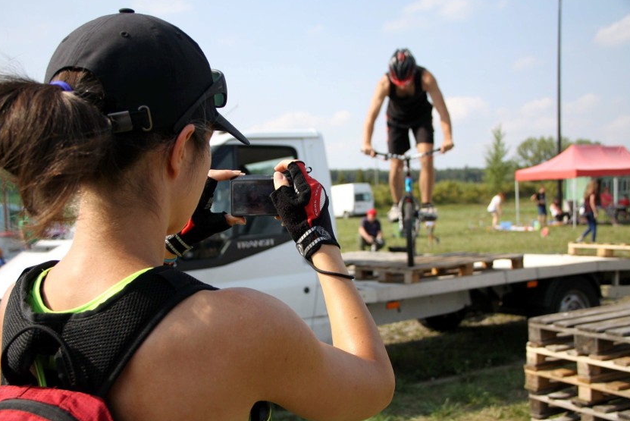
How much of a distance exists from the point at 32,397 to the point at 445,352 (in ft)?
23.9

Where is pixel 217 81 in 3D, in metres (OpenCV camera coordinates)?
(-0.21, -0.28, 1.30)

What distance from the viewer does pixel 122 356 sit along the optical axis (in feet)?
3.34

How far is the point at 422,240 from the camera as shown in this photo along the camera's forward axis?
22948 mm

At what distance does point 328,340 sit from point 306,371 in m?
4.94

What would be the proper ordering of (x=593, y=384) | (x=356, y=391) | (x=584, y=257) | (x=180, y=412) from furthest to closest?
(x=584, y=257) → (x=593, y=384) → (x=356, y=391) → (x=180, y=412)

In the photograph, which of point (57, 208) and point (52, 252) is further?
point (52, 252)

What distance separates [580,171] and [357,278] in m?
20.0

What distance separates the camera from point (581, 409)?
15.3 feet

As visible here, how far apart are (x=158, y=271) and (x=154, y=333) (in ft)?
0.37

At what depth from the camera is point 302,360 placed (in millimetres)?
1140

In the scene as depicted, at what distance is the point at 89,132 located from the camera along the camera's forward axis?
1.08 metres

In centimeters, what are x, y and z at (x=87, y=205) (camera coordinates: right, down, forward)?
(-44, -1, 116)

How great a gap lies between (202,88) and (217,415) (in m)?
0.64

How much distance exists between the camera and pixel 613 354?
15.2 feet

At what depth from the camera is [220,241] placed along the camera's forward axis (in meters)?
5.60

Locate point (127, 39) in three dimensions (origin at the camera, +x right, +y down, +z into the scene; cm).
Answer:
(-35, -32, 113)

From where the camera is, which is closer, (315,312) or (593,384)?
(593,384)

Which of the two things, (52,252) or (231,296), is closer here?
(231,296)

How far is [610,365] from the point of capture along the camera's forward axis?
4.49m

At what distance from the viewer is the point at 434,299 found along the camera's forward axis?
6813 mm

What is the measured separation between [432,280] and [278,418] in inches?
88.8

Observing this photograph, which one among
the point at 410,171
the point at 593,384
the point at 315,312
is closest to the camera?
the point at 593,384
